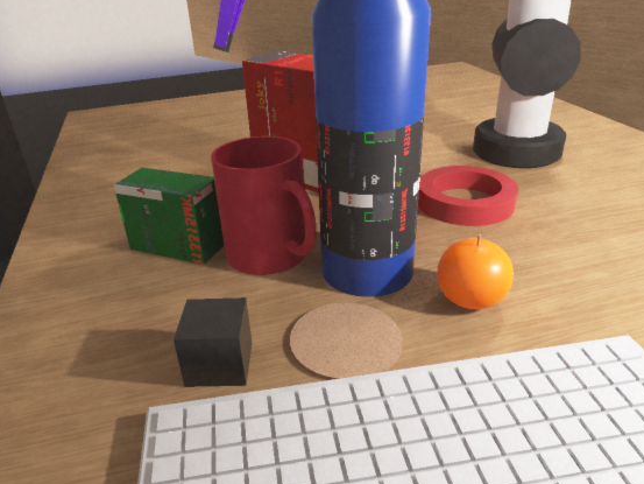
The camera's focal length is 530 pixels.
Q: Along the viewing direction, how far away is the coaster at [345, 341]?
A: 16.6 inches
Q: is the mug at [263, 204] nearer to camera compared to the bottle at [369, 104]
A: no
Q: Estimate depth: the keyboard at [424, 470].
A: 12.2 inches
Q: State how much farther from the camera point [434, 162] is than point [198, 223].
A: 8.9 inches
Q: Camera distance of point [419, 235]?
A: 22.4 inches
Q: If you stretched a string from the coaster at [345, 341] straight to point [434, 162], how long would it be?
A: 15.2 inches
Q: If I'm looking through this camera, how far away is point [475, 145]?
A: 29.1 inches
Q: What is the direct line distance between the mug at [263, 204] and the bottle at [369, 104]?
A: 5.5 inches
